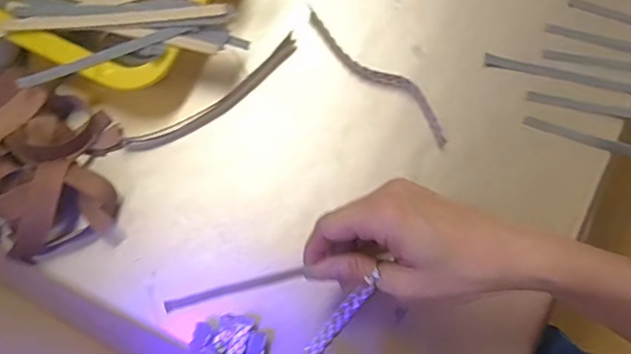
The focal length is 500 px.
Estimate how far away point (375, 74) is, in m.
0.423
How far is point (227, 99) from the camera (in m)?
0.419
